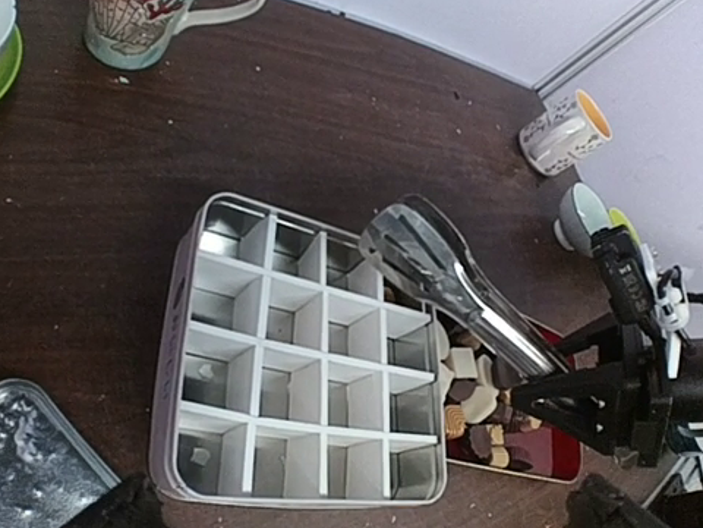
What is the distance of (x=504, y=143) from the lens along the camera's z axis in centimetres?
67.7

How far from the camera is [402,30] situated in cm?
67.1

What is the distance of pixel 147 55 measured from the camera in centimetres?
35.2

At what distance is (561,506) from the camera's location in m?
0.439

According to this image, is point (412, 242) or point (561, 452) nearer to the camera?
point (412, 242)

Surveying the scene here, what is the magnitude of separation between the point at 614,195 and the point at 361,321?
68.4cm

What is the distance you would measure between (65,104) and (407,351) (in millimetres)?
317

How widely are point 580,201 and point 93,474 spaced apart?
2.096 feet

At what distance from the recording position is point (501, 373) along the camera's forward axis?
416mm

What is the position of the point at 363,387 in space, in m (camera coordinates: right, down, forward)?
(0.008, 0.083, 0.326)

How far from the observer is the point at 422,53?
650mm

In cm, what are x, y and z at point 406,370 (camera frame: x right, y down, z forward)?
(3.7, 7.2, 32.8)

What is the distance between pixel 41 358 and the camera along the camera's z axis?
9.67 inches

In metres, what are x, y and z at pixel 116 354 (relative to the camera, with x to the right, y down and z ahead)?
(-0.143, 0.055, 0.274)

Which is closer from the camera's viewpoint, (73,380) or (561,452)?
(73,380)

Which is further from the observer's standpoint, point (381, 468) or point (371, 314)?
point (371, 314)

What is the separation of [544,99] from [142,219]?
2.753 ft

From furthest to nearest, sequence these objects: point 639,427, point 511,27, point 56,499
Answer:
1. point 511,27
2. point 639,427
3. point 56,499

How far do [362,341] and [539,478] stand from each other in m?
0.247

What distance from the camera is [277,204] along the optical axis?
0.393 meters

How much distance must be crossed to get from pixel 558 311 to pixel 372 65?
378mm

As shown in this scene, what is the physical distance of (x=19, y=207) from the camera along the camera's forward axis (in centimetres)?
26.9

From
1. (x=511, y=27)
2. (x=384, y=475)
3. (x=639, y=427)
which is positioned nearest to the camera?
(x=639, y=427)
